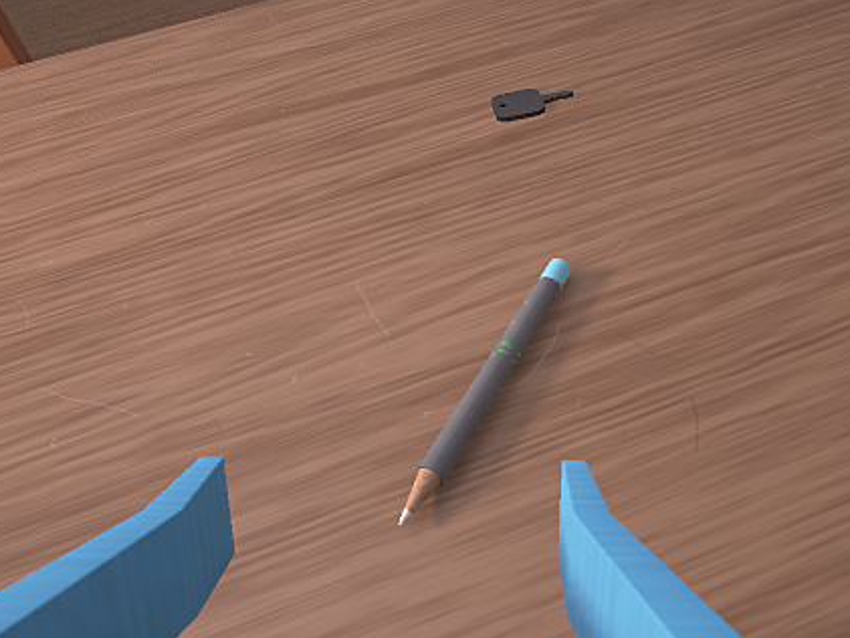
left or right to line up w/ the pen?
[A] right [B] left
[A] right
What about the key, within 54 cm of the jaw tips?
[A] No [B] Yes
[B] Yes
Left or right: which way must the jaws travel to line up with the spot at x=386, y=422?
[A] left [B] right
[A] left
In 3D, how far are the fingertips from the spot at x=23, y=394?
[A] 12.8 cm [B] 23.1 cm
[B] 23.1 cm
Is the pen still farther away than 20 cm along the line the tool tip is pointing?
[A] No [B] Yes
[A] No
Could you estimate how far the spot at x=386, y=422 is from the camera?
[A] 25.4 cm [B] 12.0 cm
[A] 25.4 cm
